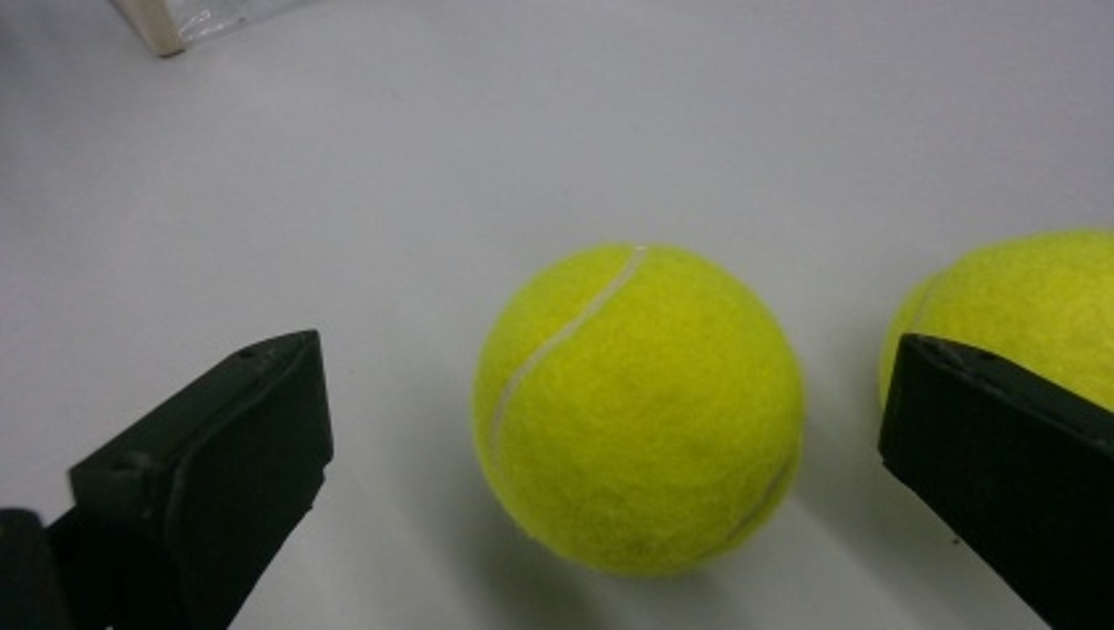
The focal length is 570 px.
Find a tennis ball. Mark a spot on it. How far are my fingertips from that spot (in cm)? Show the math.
Where the fingertips would meet: at (601, 347), depth: about 11.2 cm
Tennis ball: at (639, 400), depth: about 8.8 cm
Ahead = object depth - fingertip depth = 8.8 - 11.2 = -2.4 cm
Right of the fingertips: about 0.4 cm
Down from the fingertips: about 0.7 cm
Total distance = sqrt(ahead^2 + right^2 + down^2) = sqrt((-2.4)^2 + 0.4^2 + 0.7^2) = 2.5 cm
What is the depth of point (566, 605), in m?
0.13
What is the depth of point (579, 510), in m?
0.09
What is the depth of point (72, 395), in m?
0.15
